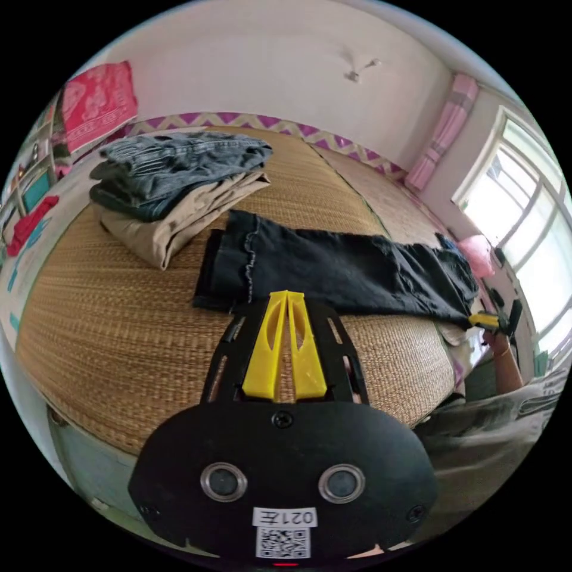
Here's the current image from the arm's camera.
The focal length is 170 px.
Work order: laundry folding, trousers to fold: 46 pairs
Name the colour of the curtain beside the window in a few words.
Pink
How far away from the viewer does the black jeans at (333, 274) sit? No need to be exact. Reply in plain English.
The black jeans at (333, 274) has a depth from the camera of 38 centimeters.
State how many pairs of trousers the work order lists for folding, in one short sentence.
The work order lists 46 pairs of trousers.
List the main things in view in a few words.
Folded clothes, trousers, woven mat, gripper, curtain, window
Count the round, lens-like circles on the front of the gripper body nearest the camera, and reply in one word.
Two
